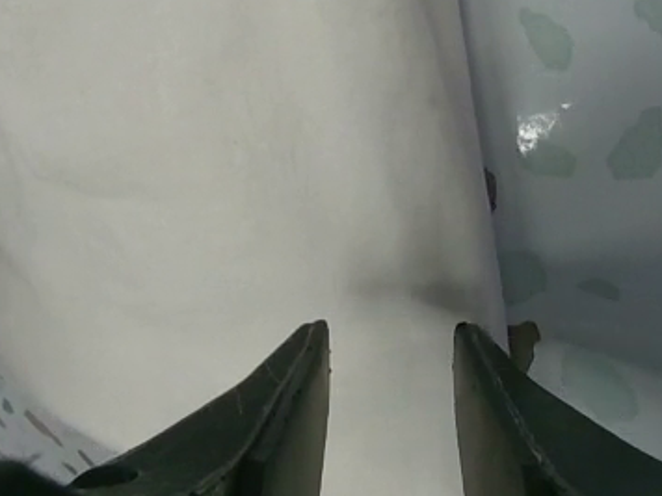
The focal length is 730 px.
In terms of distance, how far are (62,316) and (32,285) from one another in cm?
1.7

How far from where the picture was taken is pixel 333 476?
0.204m

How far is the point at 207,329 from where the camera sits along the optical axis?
208 mm

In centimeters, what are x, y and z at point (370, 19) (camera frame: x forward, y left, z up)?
(12.9, -0.7, 4.0)

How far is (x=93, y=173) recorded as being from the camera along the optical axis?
200mm

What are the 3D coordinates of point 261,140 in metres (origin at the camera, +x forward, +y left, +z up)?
(0.159, 0.015, 0.023)

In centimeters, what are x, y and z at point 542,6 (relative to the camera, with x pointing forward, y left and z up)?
(11.7, -3.5, 4.0)

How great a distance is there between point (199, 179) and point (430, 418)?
3.11 inches

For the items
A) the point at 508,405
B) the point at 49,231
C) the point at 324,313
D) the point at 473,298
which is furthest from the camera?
the point at 49,231

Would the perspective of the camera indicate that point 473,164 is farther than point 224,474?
Yes

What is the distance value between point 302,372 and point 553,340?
2.39 inches

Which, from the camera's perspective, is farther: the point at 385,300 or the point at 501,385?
the point at 385,300

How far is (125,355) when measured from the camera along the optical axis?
24.9cm

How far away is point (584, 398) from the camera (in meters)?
0.149

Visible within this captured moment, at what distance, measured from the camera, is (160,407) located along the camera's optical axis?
0.250 meters

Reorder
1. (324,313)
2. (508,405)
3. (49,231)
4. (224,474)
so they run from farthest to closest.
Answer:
(49,231) > (324,313) > (508,405) > (224,474)

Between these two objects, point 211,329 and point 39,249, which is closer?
point 211,329

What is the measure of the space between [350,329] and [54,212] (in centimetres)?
10.9

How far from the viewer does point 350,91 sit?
0.138 m

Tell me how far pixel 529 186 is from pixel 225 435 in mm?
76

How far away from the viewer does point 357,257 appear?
160 mm

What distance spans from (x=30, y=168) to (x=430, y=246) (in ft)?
0.440

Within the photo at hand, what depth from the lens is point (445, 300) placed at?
0.503 feet
